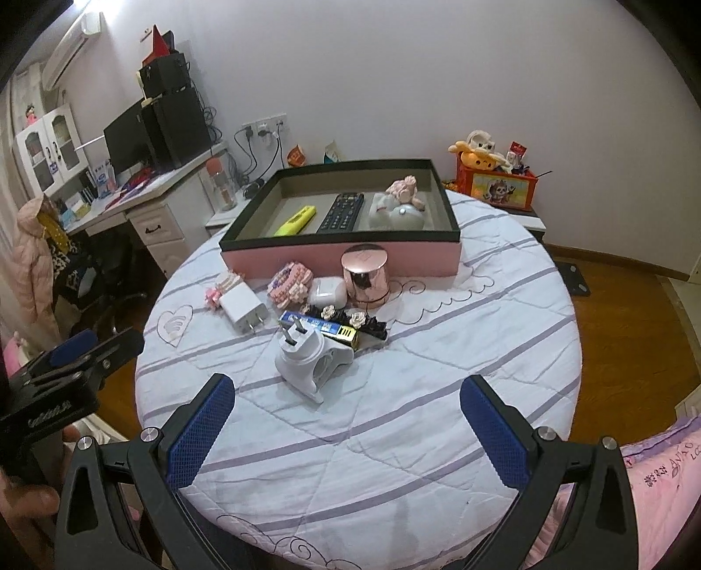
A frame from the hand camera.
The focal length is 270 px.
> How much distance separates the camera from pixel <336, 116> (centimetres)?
Looks like 101.3 cm.
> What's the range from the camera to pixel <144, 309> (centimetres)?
Looks like 144.9 cm.
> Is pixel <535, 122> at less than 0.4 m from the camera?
no
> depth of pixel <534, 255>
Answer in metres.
I'd say 0.292 m.
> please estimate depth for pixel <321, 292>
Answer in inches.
I'd say 11.0 in.
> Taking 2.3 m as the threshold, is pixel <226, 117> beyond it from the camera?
no
